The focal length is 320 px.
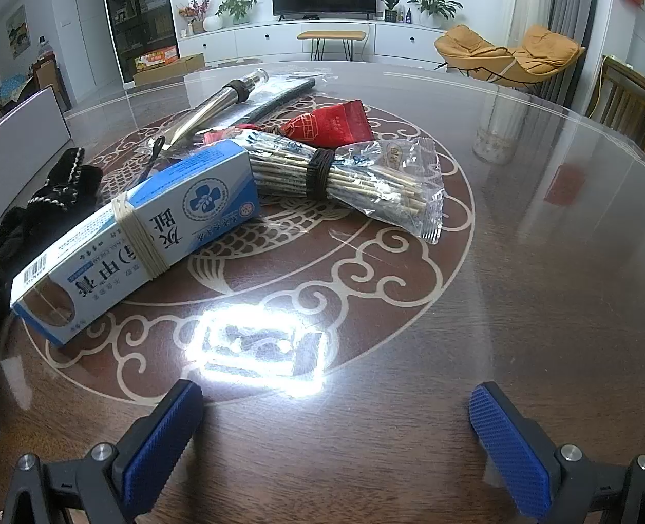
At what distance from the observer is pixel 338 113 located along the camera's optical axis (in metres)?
0.22

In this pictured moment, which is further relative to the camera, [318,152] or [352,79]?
[352,79]

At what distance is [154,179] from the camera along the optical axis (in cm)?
13.7

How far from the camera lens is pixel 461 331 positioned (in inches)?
4.98

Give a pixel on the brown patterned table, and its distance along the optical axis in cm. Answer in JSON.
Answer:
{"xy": [535, 300], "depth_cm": 13.5}

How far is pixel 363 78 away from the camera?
37.2 centimetres

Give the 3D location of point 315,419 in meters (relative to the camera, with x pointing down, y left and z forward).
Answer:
(0.057, 0.003, 0.105)

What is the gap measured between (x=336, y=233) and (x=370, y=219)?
0.02m

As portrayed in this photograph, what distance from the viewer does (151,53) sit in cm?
241.5

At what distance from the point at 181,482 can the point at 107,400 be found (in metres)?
0.05

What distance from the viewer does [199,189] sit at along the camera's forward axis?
140 mm

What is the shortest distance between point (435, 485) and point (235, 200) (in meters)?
0.15

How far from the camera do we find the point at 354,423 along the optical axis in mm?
103

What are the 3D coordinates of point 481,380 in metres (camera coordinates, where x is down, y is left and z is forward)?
(0.047, -0.065, 0.111)

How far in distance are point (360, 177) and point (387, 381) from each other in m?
0.10

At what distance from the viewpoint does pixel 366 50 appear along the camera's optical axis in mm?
2329

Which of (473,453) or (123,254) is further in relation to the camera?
(123,254)

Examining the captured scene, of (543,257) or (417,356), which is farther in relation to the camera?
(543,257)
